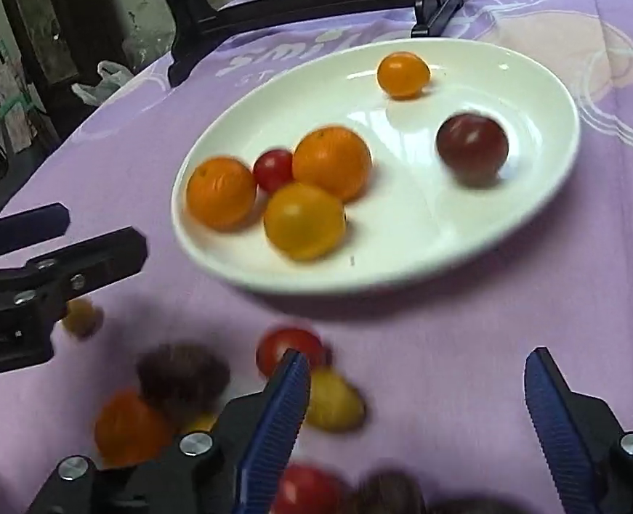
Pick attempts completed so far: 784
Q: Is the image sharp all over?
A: No, the foreground is blurry
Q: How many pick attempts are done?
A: 784 pick attempts have been completed.
Q: Which is farther out, the spot at x=206, y=134 or the spot at x=387, y=316?
A: The spot at x=206, y=134.
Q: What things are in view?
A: Small round fruits, plate, tablecloth, gripper parts, plastic bag
Q: depth from camera for the yellow fruit seen at x=333, y=401
A: 6.6 in.
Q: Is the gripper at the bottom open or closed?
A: Open
